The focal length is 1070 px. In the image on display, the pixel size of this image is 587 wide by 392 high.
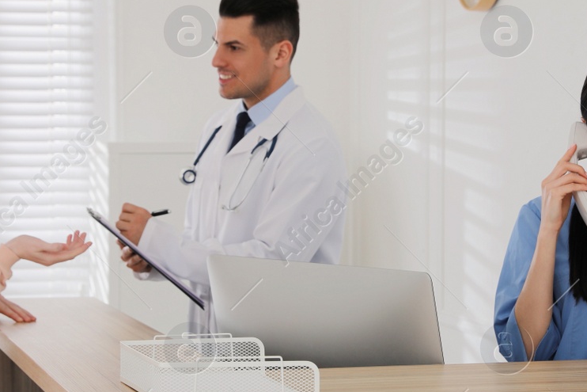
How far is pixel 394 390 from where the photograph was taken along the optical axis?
62.7 inches

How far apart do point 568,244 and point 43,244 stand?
3.76 feet

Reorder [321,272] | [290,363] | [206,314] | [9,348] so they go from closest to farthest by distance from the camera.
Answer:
[290,363] < [321,272] < [9,348] < [206,314]

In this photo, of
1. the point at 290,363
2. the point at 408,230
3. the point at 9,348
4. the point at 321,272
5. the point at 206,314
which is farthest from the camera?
the point at 408,230

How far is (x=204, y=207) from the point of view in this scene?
316 cm

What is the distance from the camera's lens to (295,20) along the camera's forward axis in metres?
2.99

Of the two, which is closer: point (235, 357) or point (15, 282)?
point (235, 357)

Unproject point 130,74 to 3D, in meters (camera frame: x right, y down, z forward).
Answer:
(-0.73, -0.54, 4.82)

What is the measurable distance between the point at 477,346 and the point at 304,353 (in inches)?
76.9

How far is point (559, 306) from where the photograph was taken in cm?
206

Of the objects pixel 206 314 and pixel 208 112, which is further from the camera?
pixel 208 112

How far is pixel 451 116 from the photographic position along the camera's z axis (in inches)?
155

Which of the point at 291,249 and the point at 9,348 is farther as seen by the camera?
the point at 291,249

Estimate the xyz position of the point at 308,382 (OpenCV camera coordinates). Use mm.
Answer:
(21, 259, 1493)

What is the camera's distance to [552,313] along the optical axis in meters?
2.06

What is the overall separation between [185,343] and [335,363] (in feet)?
1.12

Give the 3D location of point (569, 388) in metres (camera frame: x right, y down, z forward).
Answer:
(0.41, 0.29, 1.60)

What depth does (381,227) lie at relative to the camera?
4.80m

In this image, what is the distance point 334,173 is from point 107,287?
6.73 feet

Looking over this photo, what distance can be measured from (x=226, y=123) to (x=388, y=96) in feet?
4.98

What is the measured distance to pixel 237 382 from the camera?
146 cm

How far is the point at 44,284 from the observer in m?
4.94

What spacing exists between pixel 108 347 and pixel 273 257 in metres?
0.77
